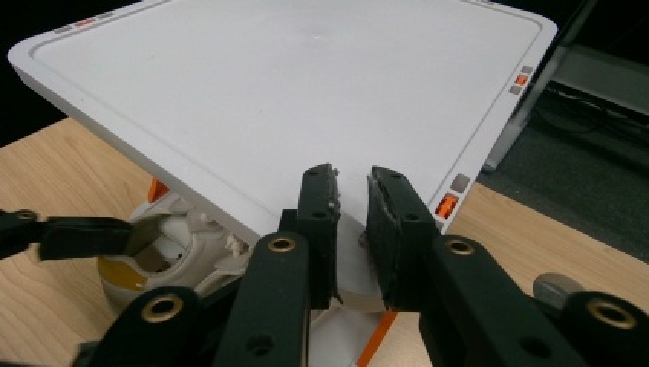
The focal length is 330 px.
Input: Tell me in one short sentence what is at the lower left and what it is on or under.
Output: A pale shoe is on the wooden surface, partly under the white panel.
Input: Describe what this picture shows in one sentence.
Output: A dark two-fingered gripper is at the edge of a large white lid-like panel with orange details, with a pale shoe partly beneath it on a light wooden surface.
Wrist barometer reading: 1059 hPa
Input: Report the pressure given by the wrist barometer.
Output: 1059 hPa
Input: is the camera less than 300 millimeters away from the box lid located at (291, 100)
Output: yes
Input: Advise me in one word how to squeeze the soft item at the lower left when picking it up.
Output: Gently
